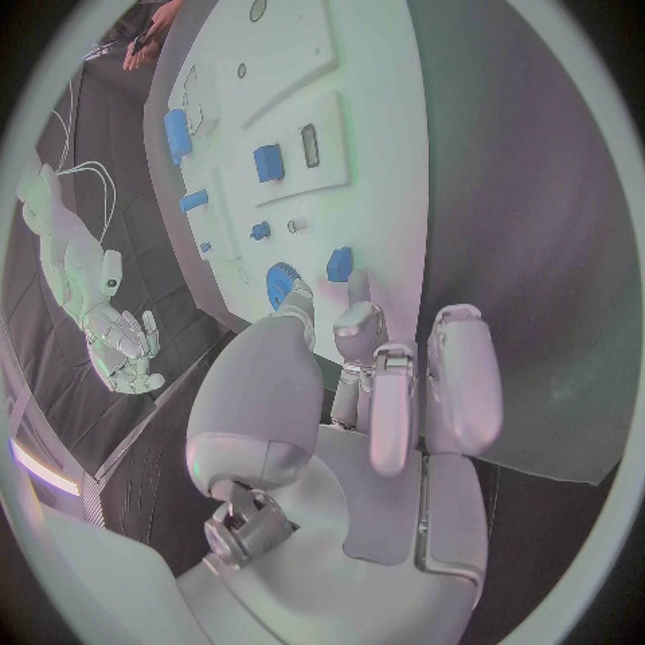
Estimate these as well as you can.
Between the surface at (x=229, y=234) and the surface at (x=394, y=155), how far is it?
0.215m
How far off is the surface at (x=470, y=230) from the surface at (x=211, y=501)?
0.871m
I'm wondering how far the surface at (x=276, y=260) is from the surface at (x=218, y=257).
0.132m
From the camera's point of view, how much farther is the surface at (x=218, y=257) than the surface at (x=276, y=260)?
0.057m
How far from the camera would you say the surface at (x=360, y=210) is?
0.118m
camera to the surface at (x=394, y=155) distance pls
0.087m
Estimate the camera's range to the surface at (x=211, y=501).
0.479m
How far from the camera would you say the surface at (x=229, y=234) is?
0.214m
